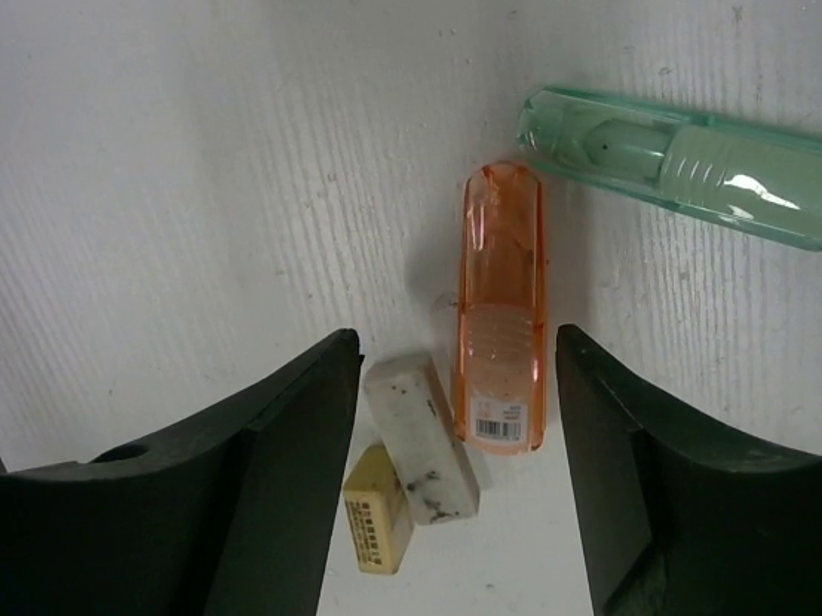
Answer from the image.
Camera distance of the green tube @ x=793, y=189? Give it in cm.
~13.9 centimeters
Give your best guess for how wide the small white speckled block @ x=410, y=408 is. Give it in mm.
~21 millimeters
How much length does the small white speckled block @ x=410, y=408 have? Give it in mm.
~54 millimeters
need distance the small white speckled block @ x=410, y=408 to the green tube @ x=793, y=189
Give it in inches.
~4.7 inches
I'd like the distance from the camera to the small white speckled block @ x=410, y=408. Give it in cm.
~17.4 centimeters
